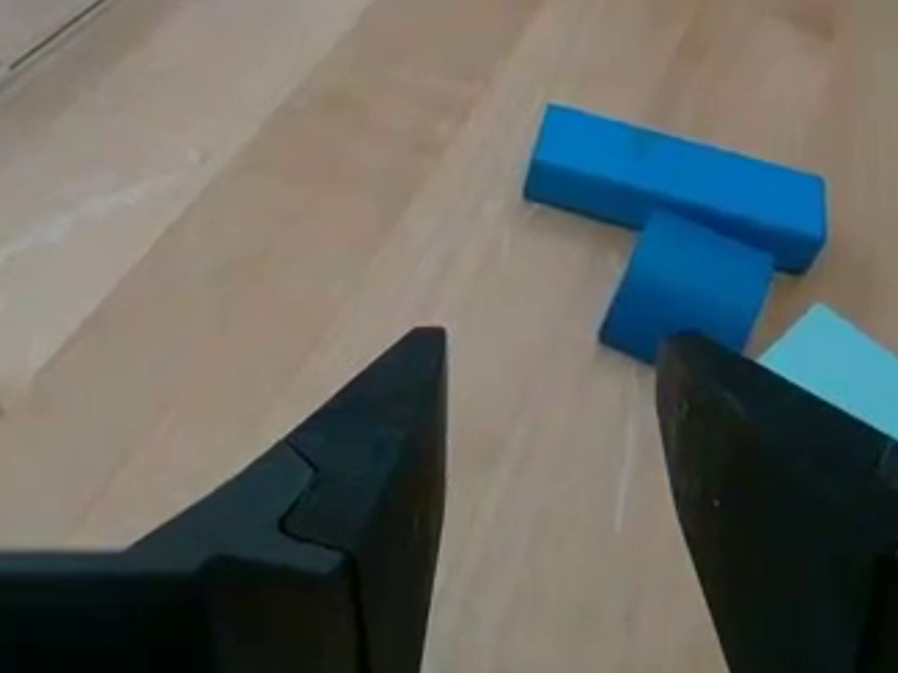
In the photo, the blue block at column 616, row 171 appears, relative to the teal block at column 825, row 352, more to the left.
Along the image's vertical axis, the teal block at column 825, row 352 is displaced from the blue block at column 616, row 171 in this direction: down.
